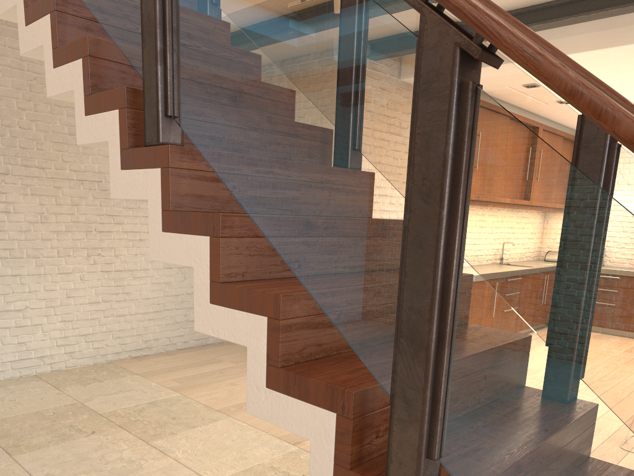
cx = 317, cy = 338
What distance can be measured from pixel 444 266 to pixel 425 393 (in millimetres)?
259

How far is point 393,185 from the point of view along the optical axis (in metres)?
1.13

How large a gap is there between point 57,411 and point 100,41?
288 centimetres

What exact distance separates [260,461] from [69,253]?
2854 millimetres

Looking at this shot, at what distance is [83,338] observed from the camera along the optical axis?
509cm

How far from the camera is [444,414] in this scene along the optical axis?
1116 millimetres

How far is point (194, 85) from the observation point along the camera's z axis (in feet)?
5.07

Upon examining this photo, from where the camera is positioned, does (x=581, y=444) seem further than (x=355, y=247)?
No

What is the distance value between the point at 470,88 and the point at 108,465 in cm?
294

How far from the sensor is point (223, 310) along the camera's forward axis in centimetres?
151

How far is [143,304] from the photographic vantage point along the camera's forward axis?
5477mm

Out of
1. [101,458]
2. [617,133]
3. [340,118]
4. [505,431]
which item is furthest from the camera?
[101,458]

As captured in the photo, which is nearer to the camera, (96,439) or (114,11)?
(114,11)

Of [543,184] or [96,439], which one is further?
[96,439]

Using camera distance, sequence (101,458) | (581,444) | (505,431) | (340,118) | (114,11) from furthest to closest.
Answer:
1. (101,458)
2. (114,11)
3. (340,118)
4. (505,431)
5. (581,444)

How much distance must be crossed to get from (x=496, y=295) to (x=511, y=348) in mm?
101

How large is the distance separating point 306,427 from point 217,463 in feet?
6.85

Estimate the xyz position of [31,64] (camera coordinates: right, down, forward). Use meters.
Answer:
(-2.30, -2.22, 4.36)

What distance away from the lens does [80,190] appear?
15.8ft

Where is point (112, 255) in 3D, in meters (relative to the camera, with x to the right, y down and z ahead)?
(-1.95, -0.79, 5.14)

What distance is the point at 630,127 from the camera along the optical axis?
0.78 meters

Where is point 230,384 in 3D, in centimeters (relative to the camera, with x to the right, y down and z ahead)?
(-77, 41, 478)

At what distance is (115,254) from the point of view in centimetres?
516
